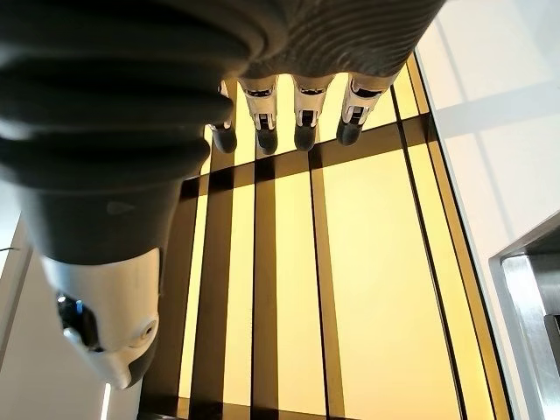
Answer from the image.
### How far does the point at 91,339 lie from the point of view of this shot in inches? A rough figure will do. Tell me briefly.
Depth: 3 in.

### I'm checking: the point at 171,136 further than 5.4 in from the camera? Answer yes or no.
No

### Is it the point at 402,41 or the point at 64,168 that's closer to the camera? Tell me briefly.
The point at 64,168 is nearer the lens.

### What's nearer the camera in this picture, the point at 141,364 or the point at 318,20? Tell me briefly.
Going with the point at 318,20.

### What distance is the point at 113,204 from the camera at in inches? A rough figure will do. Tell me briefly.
It's roughly 3 in from the lens.

